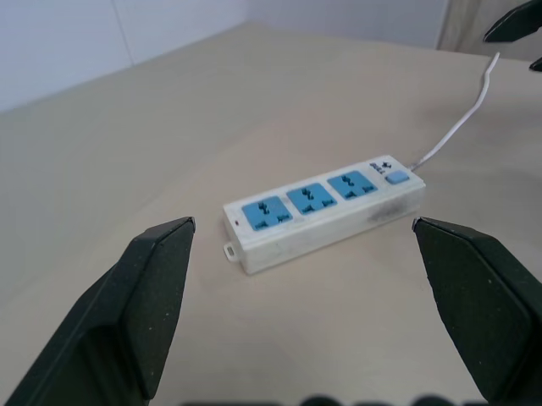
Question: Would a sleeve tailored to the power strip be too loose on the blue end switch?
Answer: yes

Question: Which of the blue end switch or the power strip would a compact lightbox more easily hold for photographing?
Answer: the blue end switch

